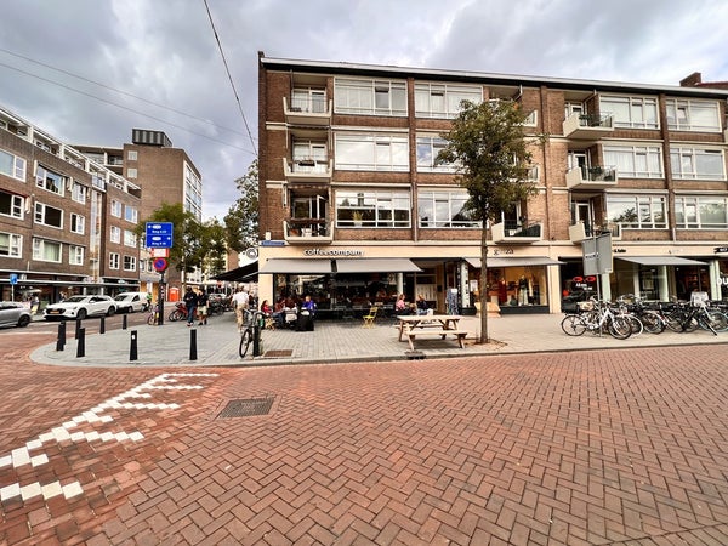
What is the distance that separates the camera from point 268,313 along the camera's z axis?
47.9 feet

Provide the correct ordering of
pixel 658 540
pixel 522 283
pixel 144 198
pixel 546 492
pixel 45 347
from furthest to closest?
pixel 144 198
pixel 522 283
pixel 45 347
pixel 546 492
pixel 658 540

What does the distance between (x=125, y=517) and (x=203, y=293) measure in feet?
57.1

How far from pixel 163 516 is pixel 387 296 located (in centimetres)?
1571

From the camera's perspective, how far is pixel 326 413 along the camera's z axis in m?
4.39

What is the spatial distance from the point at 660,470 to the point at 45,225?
38729 millimetres

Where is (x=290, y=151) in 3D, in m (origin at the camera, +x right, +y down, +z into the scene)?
(-4.34, -7.21, 18.39)

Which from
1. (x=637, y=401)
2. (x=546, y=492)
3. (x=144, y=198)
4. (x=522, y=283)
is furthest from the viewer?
(x=144, y=198)

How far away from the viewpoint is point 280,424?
4059mm

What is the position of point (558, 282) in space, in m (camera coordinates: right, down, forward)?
(11.90, 0.56, 19.02)

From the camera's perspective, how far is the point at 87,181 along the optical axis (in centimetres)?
3228

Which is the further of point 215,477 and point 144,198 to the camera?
point 144,198

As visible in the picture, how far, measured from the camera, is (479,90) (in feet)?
63.1

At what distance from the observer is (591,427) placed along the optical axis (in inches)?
152

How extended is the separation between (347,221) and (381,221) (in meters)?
1.98

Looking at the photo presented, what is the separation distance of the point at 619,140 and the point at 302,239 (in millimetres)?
21085

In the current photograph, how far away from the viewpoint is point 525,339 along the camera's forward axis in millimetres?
10484

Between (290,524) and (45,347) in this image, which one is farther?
(45,347)

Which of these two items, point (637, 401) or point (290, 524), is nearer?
point (290, 524)

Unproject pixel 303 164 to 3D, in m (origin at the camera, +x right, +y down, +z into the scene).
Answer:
(-3.39, -6.13, 17.58)

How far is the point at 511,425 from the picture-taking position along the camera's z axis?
3928mm

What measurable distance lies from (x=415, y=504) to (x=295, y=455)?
1375 mm

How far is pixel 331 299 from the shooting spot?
1734cm
